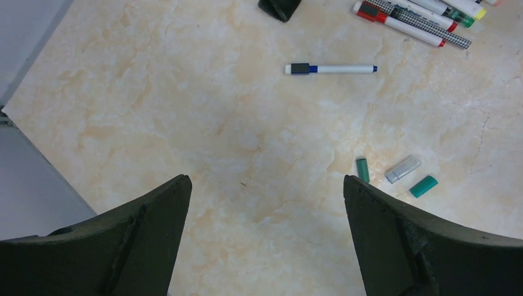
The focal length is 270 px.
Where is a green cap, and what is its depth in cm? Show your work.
Pixel: (427, 183)
Endpoints: (413, 194), (434, 178)
Size in pixels = √((434 - 413)² + (194 - 178)²) = 26 px
True size ≈ 3.1 cm
Depth = focal length · true size / size in pixels = 270 · 3.1 / 26 = 32.2 cm
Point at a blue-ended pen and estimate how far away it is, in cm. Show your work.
Pixel: (295, 69)
Endpoints: (285, 68), (377, 68)
Size in pixels = 377 - 285 = 92 px
True size ≈ 11.1 cm
Depth = focal length · true size / size in pixels = 270 · 11.1 / 92 = 32.6 cm
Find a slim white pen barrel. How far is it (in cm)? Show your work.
Pixel: (362, 69)
Endpoints: (317, 69), (373, 69)
Size in pixels = 373 - 317 = 56 px
True size ≈ 6.6 cm
Depth = focal length · true size / size in pixels = 270 · 6.6 / 56 = 31.8 cm
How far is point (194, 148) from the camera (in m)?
0.382
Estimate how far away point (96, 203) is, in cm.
42.3
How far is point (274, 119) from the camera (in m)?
0.356
